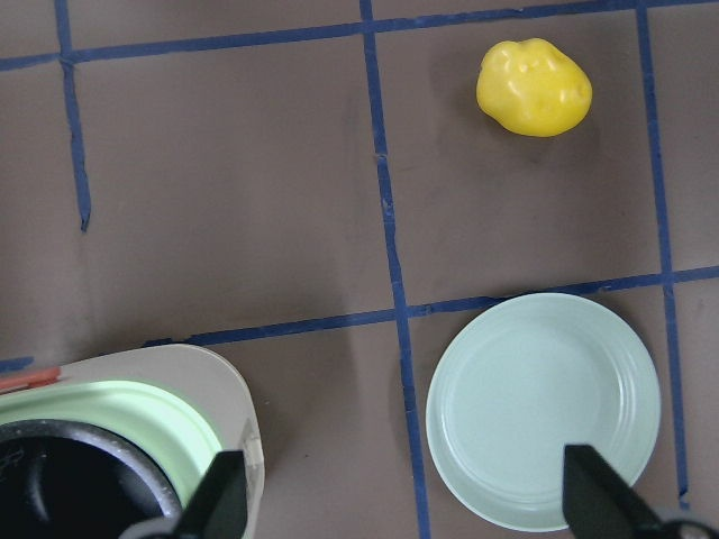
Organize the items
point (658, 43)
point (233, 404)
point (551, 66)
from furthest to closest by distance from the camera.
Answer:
1. point (658, 43)
2. point (551, 66)
3. point (233, 404)

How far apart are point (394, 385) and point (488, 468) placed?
106mm

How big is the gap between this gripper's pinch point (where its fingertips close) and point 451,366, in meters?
0.274

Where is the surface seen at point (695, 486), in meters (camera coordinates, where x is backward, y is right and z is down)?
(-0.468, 0.299, 0.200)

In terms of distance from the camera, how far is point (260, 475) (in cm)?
37.7

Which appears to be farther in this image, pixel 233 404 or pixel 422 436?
pixel 422 436

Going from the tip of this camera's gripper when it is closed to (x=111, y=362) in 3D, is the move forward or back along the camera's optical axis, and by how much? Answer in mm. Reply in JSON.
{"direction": "forward", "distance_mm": 184}

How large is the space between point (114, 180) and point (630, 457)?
1.610 feet

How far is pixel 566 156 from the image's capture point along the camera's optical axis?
446mm

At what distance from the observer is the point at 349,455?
44.2 centimetres

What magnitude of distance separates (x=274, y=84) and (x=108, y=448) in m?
0.300

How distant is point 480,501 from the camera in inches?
17.11

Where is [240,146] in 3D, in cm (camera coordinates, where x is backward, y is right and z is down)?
(-42.6, -10.3, -9.8)

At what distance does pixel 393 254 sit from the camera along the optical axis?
0.438m

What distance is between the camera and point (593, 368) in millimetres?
446

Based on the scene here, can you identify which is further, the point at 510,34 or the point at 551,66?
the point at 510,34

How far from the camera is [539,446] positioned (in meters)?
0.446

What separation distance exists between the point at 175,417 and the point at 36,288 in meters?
0.236

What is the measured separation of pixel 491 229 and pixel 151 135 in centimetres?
29.2

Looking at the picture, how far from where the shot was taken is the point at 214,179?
426mm

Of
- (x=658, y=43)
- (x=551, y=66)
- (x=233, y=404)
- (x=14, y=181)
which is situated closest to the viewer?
(x=233, y=404)

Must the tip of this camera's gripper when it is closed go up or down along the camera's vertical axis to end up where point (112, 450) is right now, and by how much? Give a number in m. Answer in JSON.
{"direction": "down", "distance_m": 0.028}

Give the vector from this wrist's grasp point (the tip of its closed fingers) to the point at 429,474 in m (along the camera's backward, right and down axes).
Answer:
(-0.288, 0.044, 0.120)

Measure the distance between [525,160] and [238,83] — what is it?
0.248 meters

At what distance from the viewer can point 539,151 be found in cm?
44.4

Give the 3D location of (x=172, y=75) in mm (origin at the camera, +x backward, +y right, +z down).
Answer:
(-420, -157, -154)

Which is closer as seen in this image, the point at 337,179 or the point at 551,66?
the point at 551,66
